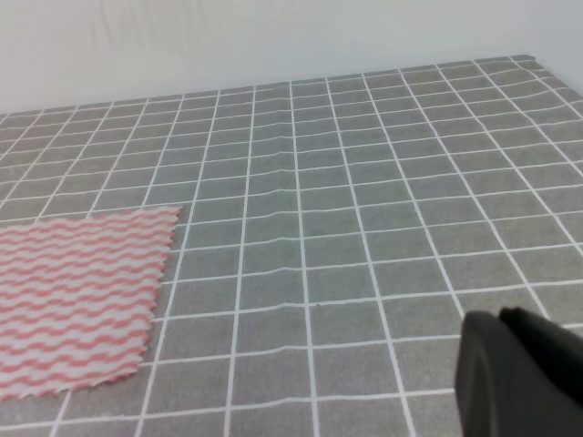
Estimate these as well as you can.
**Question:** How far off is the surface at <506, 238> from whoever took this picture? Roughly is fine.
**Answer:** 42 centimeters

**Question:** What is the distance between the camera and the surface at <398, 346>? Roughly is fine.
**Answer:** 34 centimeters

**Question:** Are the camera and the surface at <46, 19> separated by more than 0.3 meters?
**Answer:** yes

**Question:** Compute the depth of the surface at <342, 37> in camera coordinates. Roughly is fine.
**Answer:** 73 centimeters

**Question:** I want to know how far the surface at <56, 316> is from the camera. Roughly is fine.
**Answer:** 40 centimeters

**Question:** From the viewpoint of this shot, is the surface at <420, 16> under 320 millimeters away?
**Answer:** no

